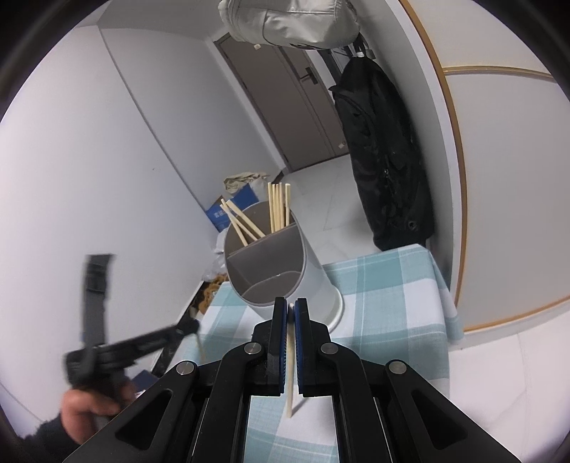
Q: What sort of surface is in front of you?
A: A table with a checked cloth
Q: From the camera, how far is the black coat at (385, 171)?
A: 0.35 m
Q: What distance separates the surface at (346, 93) from the camera?
A: 0.31 m
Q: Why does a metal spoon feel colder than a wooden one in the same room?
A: Metal conducts heat away from your skin faster than wood does.
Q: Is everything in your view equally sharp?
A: No, the dark device and hand on the left are blurry, while most of the rest is fairly clear.
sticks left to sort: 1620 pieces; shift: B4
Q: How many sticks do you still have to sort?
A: 1620 pieces
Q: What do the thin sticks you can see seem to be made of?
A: They look like they're made of wood.
